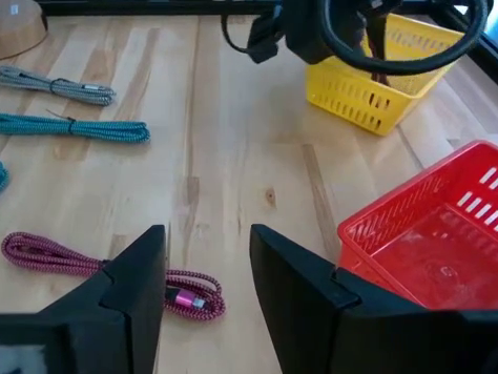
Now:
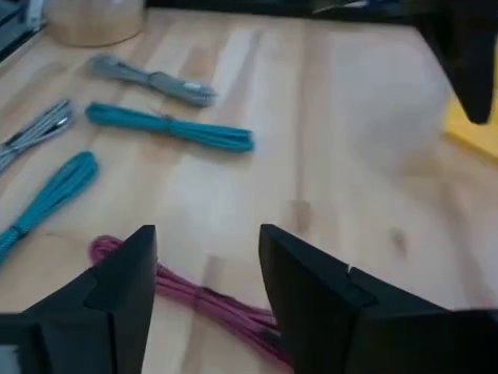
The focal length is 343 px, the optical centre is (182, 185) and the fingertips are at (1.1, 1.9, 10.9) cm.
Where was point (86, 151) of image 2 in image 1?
out of view
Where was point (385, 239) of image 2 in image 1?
[259, 196]
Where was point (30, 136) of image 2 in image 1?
out of view
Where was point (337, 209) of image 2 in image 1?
[222, 179]
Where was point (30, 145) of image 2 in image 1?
out of view
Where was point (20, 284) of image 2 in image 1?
out of view
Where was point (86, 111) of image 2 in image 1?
out of view
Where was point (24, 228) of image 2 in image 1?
out of view
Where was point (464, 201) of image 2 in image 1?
[319, 156]
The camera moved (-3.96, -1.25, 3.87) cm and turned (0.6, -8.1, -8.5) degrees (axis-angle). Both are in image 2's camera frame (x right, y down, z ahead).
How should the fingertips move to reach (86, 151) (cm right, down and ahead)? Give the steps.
Match in image 1: out of view, so can't triangulate
Depth: about 29.0 cm
Right of the camera = (x - centre x) * depth / focal length = (86 - 182) * 29.0 / 343 = -8.1 cm
Down from the camera = (y - centre y) * depth / focal length = (151 - 185) * 29.0 / 343 = -2.9 cm
From the fingertips = (right, down, depth) - fingertips = (-8.1, -2.9, 29.0) - (1.1, 1.9, 10.9) = (-9.2, -4.8, 18.1) cm
Between the fingers? no
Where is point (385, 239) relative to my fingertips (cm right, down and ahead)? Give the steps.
Match in image 1: (259, 196)
Lens distortion: small
Corrected for the turn = (259, 196) rotated by (-0.6, 8.1, 8.5) degrees = (309, 216)
Parallax in x = 309 - 385 = -76 px
Pixels from centre = 309 - 182 = 127 px
Depth = (focal length * move right - pixels from centre * move ahead) / parallax = (343 * (-3.96) - 127 * 3.87) / (-76) = (-1358.28 - 491.49) / (-76) = -1849.77 / (-76) = 24.3 cm
Right of the camera = (x - centre x) * depth / focal length = (385 - 182) * 24.3 / 343 = 14.4 cm
Down from the camera = (y - centre y) * depth / focal length = (239 - 185) * 24.3 / 343 = 3.8 cm
From the fingertips = (right, down, depth) - fingertips = (14.4, 3.8, 24.3) - (1.1, 1.9, 10.9) = (13.3, 1.9, 13.4) cm
Between the fingers? no
